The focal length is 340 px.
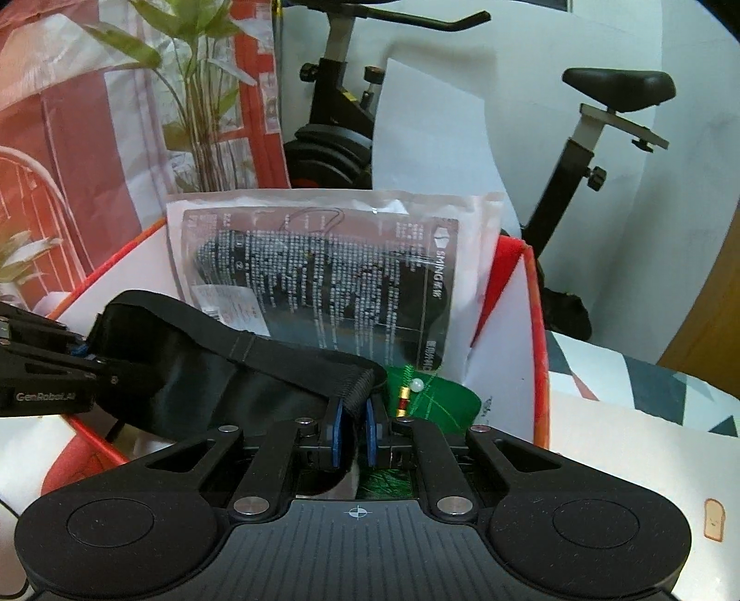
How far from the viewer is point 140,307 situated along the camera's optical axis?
0.19m

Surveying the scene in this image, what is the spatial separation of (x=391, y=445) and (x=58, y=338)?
0.21 metres

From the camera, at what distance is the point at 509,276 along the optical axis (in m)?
0.24

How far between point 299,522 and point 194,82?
672mm

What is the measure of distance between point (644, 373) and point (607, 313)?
2.191 feet

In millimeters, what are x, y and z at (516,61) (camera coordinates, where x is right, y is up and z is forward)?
(435, 695, 642)

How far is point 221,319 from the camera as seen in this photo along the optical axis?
11.75 inches

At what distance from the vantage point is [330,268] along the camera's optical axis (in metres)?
0.24

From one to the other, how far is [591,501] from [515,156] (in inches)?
39.08

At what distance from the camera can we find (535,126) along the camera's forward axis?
728mm

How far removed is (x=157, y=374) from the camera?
19.5cm

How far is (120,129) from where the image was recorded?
384 mm

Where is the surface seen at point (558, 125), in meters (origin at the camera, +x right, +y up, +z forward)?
(0.553, 0.533, 0.693)

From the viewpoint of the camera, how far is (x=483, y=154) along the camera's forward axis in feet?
2.48

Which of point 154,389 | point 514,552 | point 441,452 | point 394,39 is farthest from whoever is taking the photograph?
point 394,39

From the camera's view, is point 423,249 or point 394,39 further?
point 394,39

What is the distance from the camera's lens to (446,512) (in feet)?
0.18

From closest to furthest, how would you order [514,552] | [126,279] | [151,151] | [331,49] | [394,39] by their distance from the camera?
[514,552]
[126,279]
[151,151]
[331,49]
[394,39]

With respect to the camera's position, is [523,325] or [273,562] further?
[523,325]

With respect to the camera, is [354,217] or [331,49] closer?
[354,217]

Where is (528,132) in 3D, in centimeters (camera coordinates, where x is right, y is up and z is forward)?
(47.9, 52.1, 74.8)

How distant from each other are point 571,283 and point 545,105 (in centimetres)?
57.4

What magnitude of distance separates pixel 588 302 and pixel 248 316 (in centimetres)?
111.7
